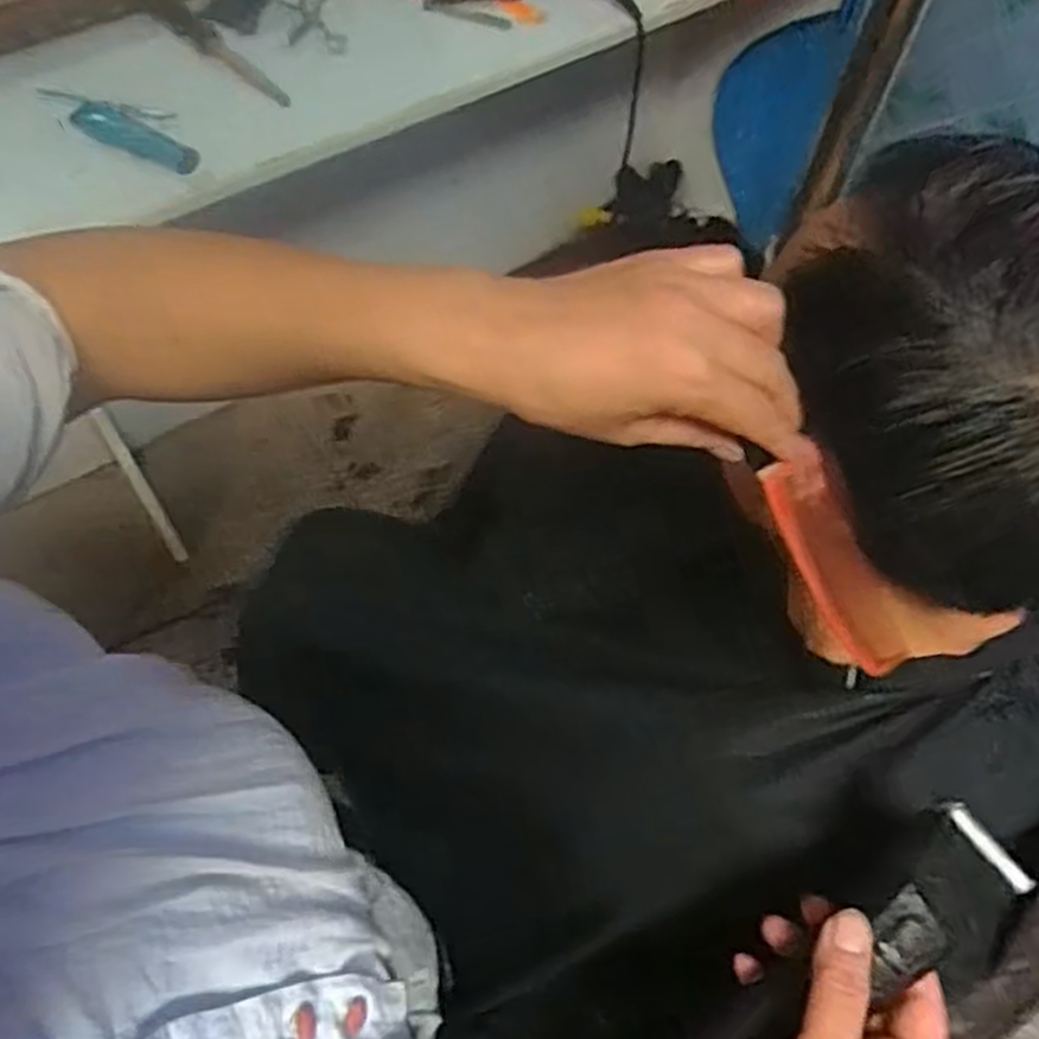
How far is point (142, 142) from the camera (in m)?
0.959
